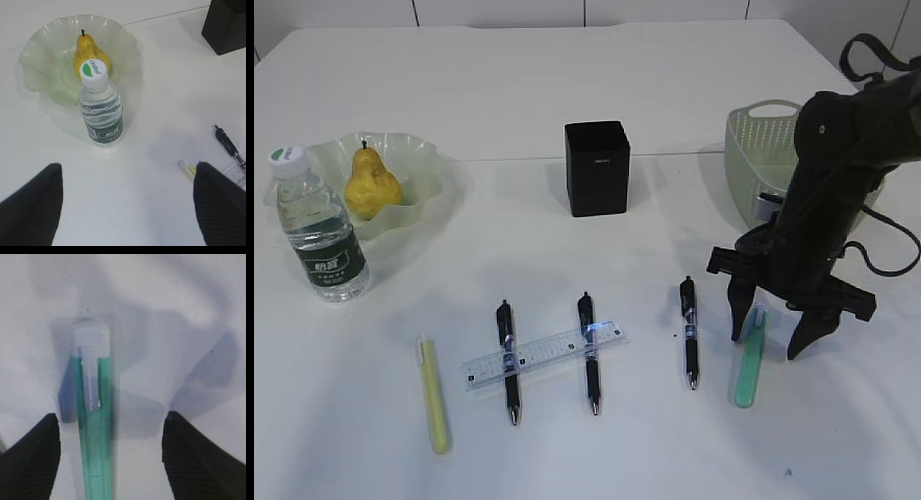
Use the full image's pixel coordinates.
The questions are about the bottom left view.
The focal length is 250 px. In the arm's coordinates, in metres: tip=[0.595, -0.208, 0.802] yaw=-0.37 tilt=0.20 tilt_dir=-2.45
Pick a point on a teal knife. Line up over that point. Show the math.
Teal knife: at (94, 439)
Going straight down, the gripper lands at: (108, 420)
Offset right in the image: about -0.006 m
Offset up in the image: about -0.007 m
Image right, in the arm's axes = (cos(yaw), sin(yaw)) = (cos(-0.37), sin(-0.37)) = (0.932, -0.362)
Image up, in the arm's axes = (-sin(yaw), cos(yaw)) = (0.362, 0.932)
Move = offset right * image right + offset up * image up = -0.006 * (0.932, -0.362) + (-0.007) * (0.362, 0.932) = (-0.008, -0.004) m
Target = tip + move = (0.595, -0.208) + (-0.008, -0.004) = (0.587, -0.212) m
Distance to move = sqrt((-0.008)^2 + (-0.004)^2) = 0.009 m
Lined up before the move (within 0.02 m)? 0.009 < 0.02, so yes
